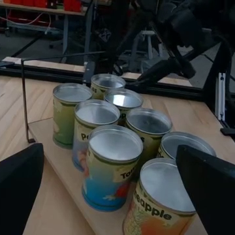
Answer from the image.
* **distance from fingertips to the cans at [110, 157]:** 13 centimetres
